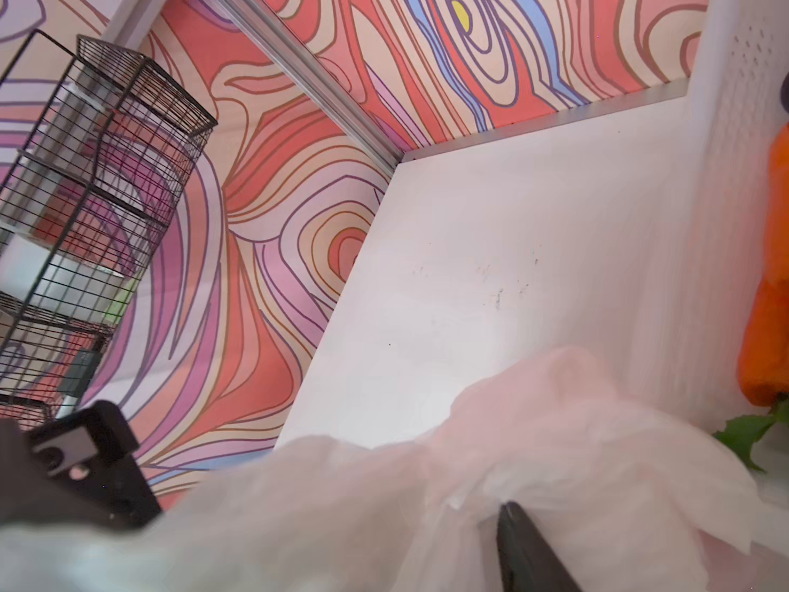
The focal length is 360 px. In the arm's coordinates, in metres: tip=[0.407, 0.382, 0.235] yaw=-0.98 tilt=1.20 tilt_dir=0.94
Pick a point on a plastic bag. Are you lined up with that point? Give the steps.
Plastic bag: pixel (312, 528)
Spot straight below the gripper: (630, 556)
Gap right in the picture ≈ -0.001 m
Gap up in the picture ≈ -0.003 m
Picture right, in the arm's axes = (cos(yaw), sin(yaw)) = (cos(-0.98), sin(-0.98)) = (0.557, -0.830)
Picture up, in the arm's axes = (-sin(yaw), cos(yaw)) = (0.830, 0.557)
Move = gap right × picture right + gap up × picture up = -0.001 × (0.557, -0.830) + (-0.003) × (0.830, 0.557) = (-0.003, -0.001) m
New position = tip + move = (0.407, 0.382) + (-0.003, -0.001) = (0.404, 0.381) m
Distance to move = √((-0.003)² + (-0.001)²) = 0.003 m
Lined up (within 0.02 m)? 0.003 < 0.02, so yes
